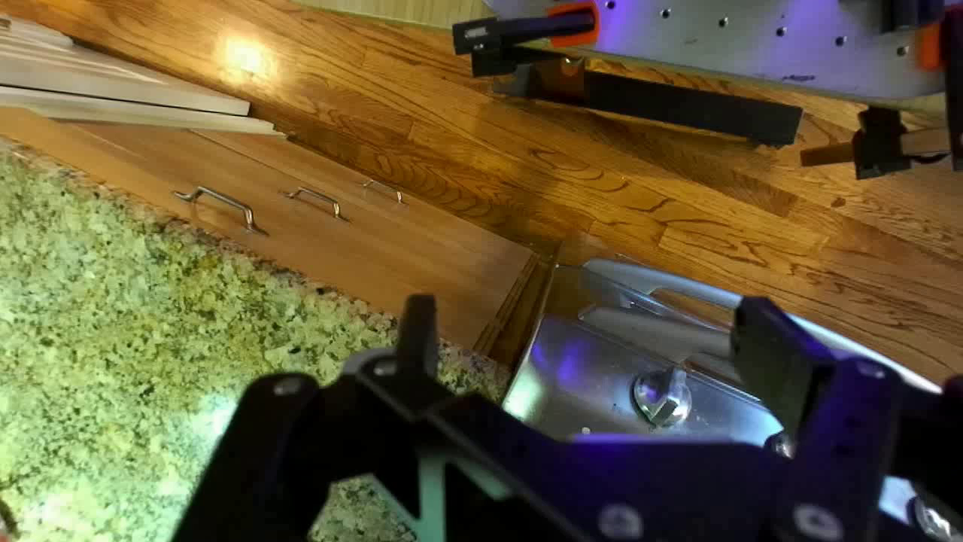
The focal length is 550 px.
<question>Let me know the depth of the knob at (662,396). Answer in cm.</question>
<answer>47.6 centimetres</answer>
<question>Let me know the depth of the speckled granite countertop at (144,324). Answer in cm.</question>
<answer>55.6 centimetres</answer>
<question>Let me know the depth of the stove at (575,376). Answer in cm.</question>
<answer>49.7 centimetres</answer>
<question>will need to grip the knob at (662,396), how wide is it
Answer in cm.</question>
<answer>4.9 centimetres</answer>
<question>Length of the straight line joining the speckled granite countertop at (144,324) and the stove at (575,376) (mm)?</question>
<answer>431 millimetres</answer>
